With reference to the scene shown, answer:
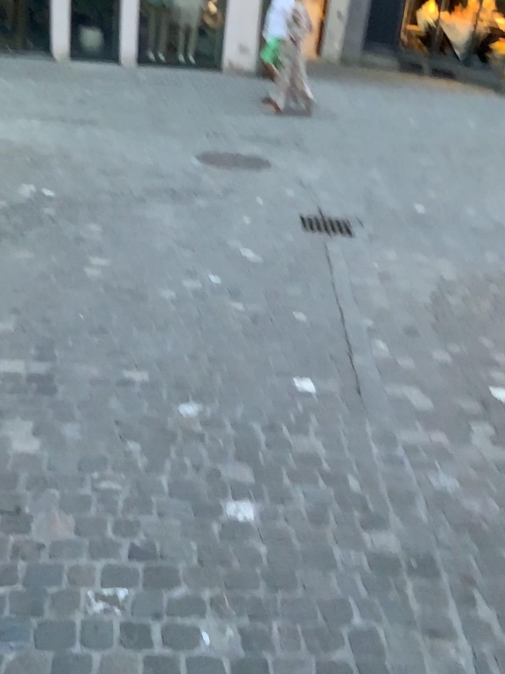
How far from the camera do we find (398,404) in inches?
125

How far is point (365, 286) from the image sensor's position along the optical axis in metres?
4.62

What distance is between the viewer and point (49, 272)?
4.17 m

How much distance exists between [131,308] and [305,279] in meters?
1.24

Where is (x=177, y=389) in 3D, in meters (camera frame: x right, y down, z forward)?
(-0.30, 0.21, 3.03)

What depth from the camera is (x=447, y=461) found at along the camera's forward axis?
2766 mm

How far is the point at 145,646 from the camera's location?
1.77 meters

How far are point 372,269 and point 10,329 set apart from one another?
8.21 ft

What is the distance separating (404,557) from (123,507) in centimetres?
83

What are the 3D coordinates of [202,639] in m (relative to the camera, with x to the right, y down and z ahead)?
(-0.12, 0.72, 1.81)

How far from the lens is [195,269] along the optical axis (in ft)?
14.8

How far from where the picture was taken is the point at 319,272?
4.76 m

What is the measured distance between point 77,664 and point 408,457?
4.79 ft

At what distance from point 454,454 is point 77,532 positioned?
143 cm

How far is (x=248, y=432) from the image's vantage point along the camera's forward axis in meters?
2.78

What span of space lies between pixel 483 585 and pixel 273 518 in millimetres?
615

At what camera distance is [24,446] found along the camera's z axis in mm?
2477

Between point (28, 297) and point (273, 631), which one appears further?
point (28, 297)

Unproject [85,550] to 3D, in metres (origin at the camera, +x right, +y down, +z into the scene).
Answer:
(-0.46, 0.58, 2.05)
